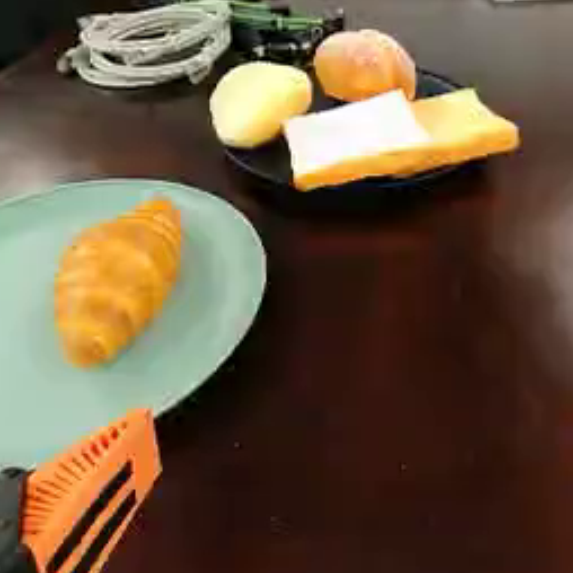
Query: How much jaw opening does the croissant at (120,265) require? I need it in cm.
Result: 6.6cm.
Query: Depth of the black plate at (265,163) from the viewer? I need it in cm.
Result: 46.6cm.
